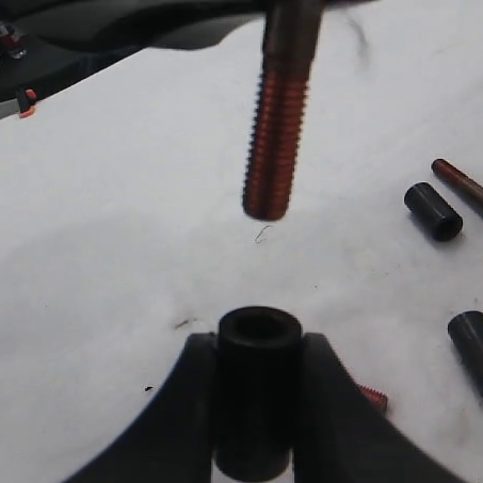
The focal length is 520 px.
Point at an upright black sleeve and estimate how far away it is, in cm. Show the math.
Location: (258, 386)
Endpoints: (253, 482), (261, 306)
Size in the image = sqrt((261 - 253)**2 + (482 - 306)**2) = 176 px
Real size ~ 3.5 cm
Depth = focal length * real size / size in the image = 520 * 3.5 / 176 = 10.3 cm
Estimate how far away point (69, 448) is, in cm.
26.4
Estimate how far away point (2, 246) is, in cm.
41.0
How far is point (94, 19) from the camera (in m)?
0.10
